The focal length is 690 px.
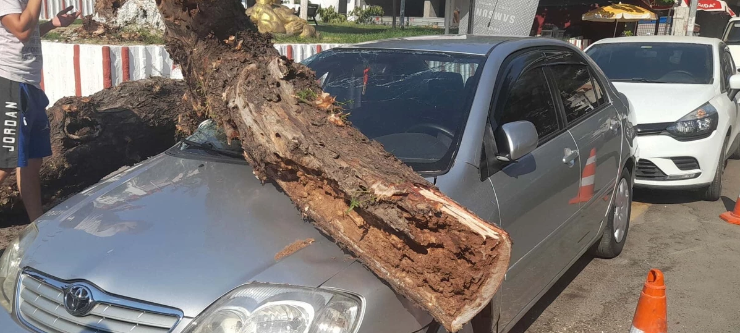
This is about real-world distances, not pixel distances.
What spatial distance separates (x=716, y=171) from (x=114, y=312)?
19.7ft

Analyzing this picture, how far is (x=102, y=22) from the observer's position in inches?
450

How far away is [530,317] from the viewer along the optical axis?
412 centimetres

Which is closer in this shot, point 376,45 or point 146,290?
point 146,290

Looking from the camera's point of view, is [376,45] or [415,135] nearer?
[415,135]

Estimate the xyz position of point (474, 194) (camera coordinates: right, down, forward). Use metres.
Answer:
(0.43, 0.12, 2.87)

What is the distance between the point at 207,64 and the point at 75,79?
561cm

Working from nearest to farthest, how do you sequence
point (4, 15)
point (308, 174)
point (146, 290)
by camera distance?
point (146, 290) < point (308, 174) < point (4, 15)

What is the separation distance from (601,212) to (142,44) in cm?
742

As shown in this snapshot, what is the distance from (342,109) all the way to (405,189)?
0.95 metres

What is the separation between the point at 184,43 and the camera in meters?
3.67

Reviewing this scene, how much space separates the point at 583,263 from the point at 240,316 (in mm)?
3497

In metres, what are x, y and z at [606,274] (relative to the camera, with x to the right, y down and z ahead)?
(1.66, 0.76, 4.89)

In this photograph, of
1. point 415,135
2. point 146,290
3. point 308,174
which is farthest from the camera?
point 415,135

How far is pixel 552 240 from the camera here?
3.61 meters

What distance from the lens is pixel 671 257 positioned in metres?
5.27

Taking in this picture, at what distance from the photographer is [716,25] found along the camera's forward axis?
132ft

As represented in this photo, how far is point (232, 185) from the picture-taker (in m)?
3.00

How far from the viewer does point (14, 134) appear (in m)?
3.95

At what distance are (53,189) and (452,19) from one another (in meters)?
39.9

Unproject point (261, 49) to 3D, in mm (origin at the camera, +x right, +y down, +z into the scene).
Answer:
(-550, -590, 3445)

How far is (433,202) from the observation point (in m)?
2.39
